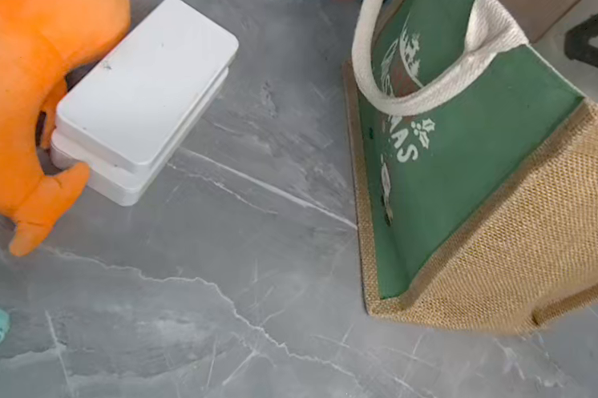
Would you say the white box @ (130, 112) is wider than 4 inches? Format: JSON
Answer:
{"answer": false}
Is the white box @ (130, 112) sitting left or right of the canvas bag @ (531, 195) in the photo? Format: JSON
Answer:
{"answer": "left"}
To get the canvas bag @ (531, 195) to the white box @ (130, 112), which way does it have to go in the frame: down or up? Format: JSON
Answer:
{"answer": "up"}
